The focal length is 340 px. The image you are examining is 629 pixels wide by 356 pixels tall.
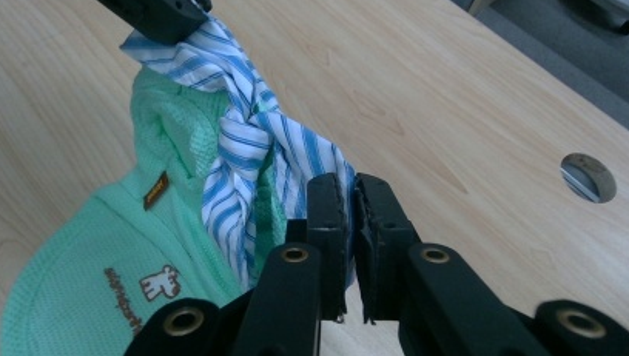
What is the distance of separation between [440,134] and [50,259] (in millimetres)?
306

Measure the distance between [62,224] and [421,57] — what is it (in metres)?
0.336

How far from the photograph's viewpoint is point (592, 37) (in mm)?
1250

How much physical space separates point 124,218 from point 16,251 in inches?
2.65

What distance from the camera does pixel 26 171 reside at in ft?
0.794

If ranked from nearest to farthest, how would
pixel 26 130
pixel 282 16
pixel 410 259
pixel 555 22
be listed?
pixel 410 259 → pixel 26 130 → pixel 282 16 → pixel 555 22

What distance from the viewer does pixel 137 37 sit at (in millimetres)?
132

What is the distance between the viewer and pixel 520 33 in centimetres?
122.5

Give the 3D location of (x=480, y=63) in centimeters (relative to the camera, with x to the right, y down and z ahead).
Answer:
(16.9, -11.7, 34.0)

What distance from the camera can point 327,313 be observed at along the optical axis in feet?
0.249

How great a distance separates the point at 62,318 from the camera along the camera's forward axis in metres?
0.201

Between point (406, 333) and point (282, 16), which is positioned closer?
point (406, 333)

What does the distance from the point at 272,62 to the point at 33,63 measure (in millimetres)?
202

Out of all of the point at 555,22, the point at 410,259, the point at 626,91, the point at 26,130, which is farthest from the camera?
the point at 555,22

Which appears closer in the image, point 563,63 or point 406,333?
point 406,333

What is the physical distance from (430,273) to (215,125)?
0.104 m

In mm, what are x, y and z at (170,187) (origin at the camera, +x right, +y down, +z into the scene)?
(-97, 6, 227)

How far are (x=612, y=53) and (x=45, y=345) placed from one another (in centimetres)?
171.2

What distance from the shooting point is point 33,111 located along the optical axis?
0.870 feet

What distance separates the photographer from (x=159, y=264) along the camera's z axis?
216 millimetres

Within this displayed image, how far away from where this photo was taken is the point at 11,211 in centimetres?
22.9

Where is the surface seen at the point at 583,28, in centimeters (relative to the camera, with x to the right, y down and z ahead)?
(103.1, -57.3, 127.0)

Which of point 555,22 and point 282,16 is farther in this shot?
point 555,22
